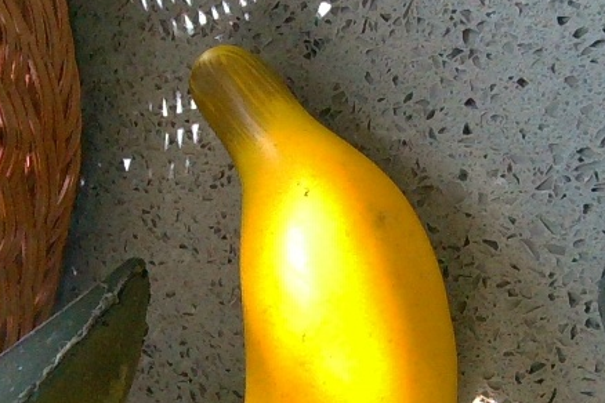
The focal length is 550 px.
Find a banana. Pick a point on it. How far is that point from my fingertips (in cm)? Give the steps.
Where the fingertips would meet: at (374, 278), depth ≈ 10.0 cm
Banana: at (351, 359), depth ≈ 8.7 cm
Forward = object depth - fingertip depth = 8.7 - 10.0 = -1.3 cm
Right of the fingertips ≈ -0.5 cm
Down from the fingertips ≈ 1.0 cm
Distance = sqrt(forward^2 + right^2 + down^2) = sqrt((-1.3)^2 + (-0.5)^2 + 1.0^2) = 1.7 cm
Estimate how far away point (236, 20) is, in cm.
12.7
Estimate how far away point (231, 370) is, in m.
0.139
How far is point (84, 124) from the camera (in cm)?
15.2
